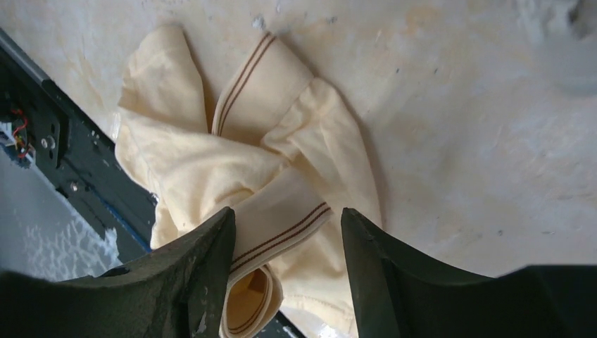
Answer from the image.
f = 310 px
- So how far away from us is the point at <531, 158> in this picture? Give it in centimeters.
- About 12.8 centimeters.
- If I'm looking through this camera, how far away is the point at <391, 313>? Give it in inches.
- About 3.0 inches.
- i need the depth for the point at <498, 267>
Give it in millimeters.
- About 148 millimeters.
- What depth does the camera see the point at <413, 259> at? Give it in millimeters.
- About 83 millimeters.
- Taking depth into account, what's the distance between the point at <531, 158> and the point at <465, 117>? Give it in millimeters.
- About 31 millimeters.
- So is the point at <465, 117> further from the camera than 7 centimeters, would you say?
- Yes.
